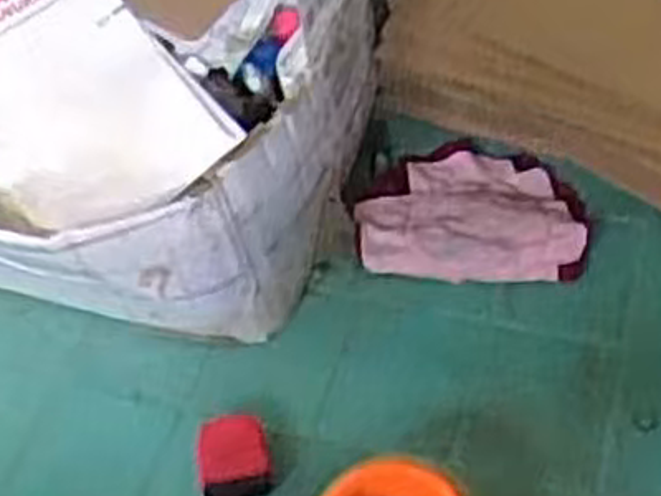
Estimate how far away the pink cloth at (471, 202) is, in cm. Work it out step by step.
Endpoints: (351, 211), (586, 211)
Real size ≈ 17.3 cm
Size in the image = 586 - 351 = 235 px
Focal length ≈ 1240 px
Distance from the camera = focal length × real size / size in the image = 1240 × 17.3 / 235 = 91.3 cm
